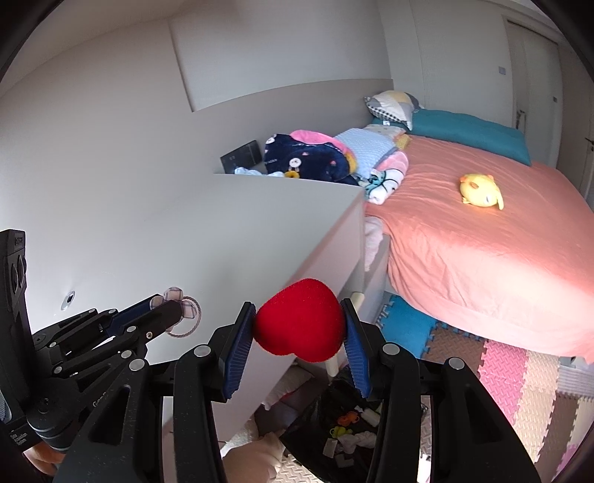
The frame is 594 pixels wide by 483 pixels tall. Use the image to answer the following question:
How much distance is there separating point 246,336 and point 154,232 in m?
0.486

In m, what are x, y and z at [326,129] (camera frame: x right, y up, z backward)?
(0.162, 0.667, -1.128)

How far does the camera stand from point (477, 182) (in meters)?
0.697

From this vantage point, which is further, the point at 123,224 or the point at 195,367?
the point at 123,224

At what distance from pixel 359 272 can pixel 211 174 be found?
0.539m

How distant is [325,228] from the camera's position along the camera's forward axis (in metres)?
0.343

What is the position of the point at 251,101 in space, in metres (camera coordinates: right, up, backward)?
(-0.166, 0.541, -0.693)

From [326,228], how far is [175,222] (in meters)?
0.349

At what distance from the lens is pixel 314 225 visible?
35.4 cm

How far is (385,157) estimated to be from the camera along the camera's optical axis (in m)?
0.948

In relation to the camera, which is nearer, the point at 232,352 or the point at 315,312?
the point at 232,352

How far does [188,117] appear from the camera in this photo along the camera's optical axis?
1.755ft

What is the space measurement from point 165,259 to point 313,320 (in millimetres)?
367

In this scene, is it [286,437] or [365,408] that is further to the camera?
[365,408]

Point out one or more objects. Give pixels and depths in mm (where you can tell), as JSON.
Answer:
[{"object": "floor mats", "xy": [512, 375]}, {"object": "red plush heart", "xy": [299, 325], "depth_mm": 99}]

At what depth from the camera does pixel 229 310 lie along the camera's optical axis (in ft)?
0.853

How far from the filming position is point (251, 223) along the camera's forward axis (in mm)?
393

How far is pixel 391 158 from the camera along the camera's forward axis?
3.140 ft
